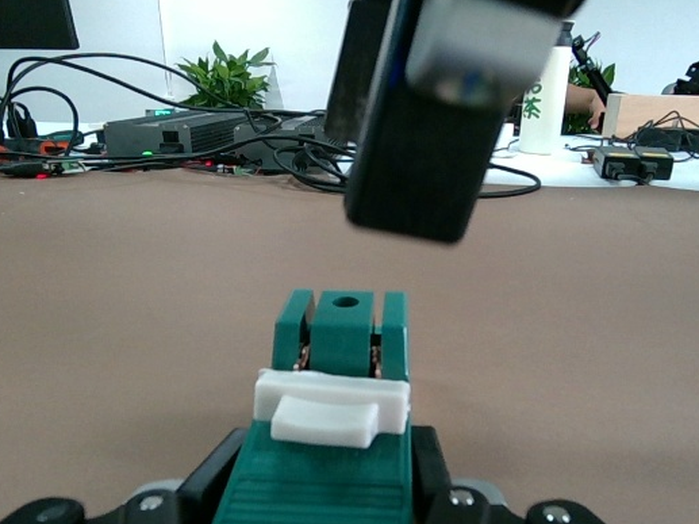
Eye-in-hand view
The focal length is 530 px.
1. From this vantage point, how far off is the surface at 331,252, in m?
0.376m
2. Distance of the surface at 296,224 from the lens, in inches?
17.6in
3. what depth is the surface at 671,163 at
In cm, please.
69.4cm
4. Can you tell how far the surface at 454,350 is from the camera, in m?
0.245m
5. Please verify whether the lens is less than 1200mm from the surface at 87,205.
yes
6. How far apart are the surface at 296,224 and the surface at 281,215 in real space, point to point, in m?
0.029m
